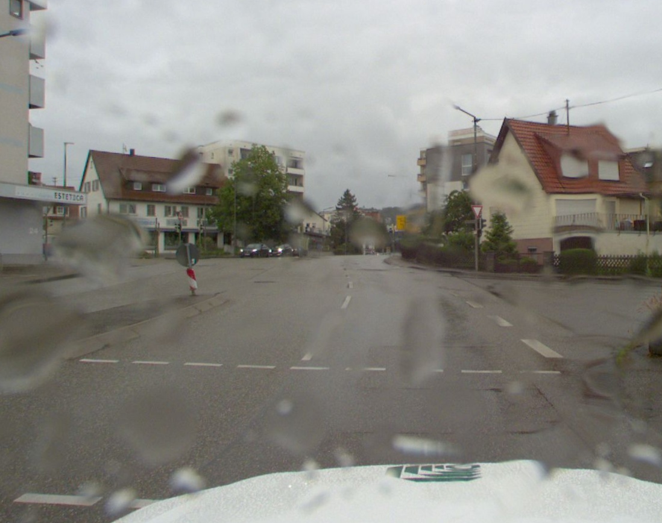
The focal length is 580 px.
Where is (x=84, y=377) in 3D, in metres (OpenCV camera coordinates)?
(-2.69, 1.28, 7.23)

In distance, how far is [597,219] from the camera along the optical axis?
31707 mm

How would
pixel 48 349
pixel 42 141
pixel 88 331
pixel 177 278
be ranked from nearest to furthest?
pixel 48 349, pixel 88 331, pixel 177 278, pixel 42 141

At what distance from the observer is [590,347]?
8146 mm

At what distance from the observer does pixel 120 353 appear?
8.68 m

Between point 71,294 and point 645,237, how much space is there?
87.0 feet

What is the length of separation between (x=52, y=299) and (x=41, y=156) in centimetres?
2149

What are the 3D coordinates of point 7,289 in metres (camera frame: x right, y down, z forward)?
(-9.97, 0.83, 20.57)

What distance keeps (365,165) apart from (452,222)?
2189 cm

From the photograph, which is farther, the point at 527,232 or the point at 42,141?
the point at 42,141

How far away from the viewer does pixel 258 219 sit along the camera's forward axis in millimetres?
74270

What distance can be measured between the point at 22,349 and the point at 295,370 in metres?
3.64

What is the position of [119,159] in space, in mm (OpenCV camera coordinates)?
(-25844, -12805, 79209)

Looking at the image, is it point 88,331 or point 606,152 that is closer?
point 88,331

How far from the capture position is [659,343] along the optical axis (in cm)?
670

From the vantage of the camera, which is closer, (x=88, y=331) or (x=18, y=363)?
(x=18, y=363)

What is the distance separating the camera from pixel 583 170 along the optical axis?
32225 mm

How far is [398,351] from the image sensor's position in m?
8.30

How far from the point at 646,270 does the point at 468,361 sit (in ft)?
65.8

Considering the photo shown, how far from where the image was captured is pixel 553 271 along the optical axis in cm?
2718

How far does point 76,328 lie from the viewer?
394 inches

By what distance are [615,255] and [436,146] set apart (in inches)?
1459

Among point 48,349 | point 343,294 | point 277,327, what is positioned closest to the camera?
point 48,349
